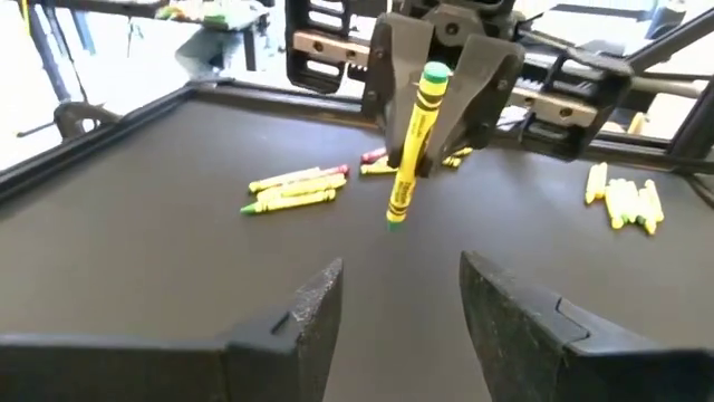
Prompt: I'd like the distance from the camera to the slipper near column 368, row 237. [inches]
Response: can't see any slipper

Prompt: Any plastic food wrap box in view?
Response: no

